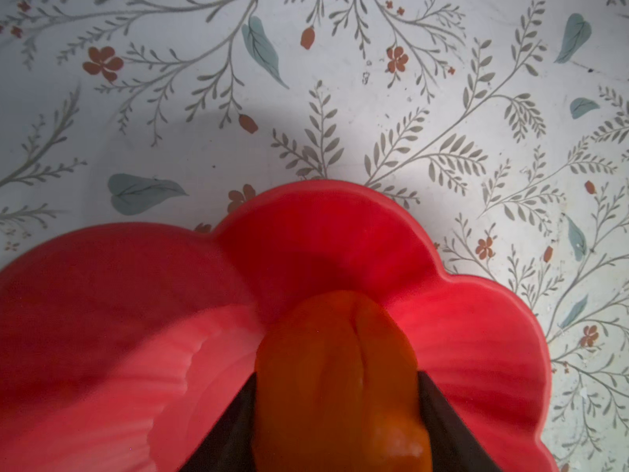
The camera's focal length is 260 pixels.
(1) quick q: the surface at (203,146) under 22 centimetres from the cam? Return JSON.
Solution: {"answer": true}
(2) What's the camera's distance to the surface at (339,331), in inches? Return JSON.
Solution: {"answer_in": 3.4}
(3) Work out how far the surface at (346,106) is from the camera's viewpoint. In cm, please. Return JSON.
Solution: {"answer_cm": 13.8}
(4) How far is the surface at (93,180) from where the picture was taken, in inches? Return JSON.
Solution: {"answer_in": 5.1}
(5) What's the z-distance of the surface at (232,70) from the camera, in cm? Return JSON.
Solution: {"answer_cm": 13.1}
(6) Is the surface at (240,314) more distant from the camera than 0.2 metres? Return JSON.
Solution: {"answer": false}
